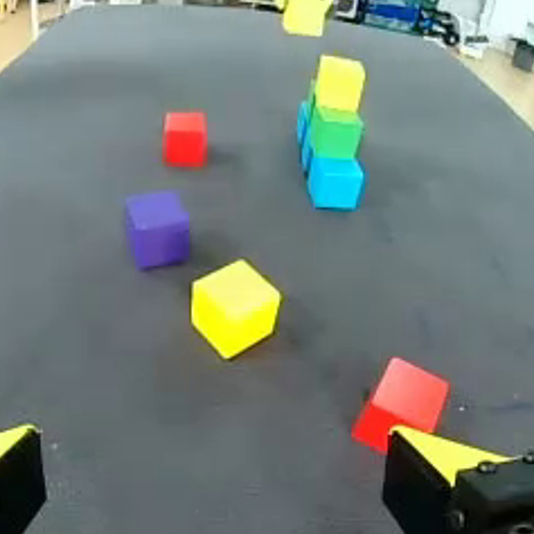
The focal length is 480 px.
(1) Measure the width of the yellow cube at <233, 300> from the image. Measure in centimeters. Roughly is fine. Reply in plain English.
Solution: The real-world width of the yellow cube at <233, 300> is close to 4 centimeters.
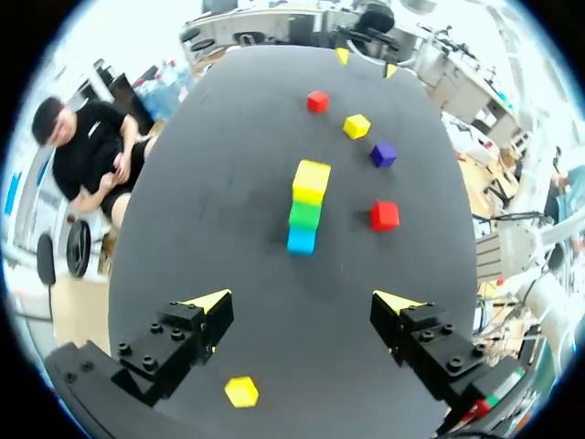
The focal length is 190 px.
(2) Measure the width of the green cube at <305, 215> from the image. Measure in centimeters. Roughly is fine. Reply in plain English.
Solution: The real-world width of the green cube at <305, 215> is close to 3 centimeters.
